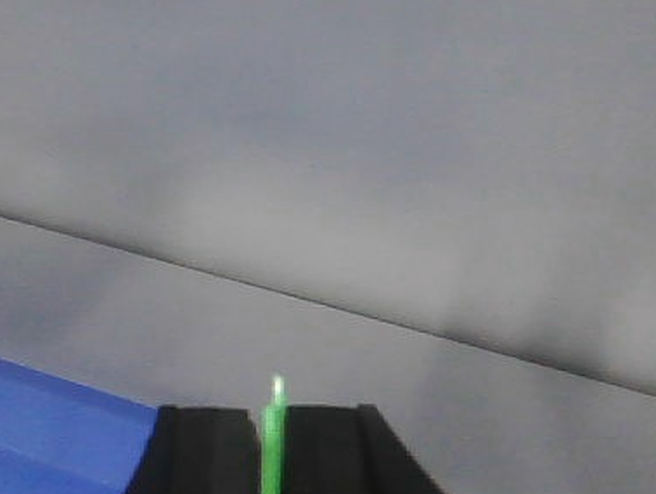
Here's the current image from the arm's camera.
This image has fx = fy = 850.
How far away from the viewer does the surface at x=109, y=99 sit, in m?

0.536 metres.

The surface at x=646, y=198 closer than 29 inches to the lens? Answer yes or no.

Yes.

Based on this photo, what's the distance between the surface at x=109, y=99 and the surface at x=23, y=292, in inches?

5.2 inches.

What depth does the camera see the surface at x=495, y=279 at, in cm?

50.2 centimetres.

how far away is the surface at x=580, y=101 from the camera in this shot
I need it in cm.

44.7 centimetres.

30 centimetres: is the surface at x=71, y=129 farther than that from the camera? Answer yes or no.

Yes.

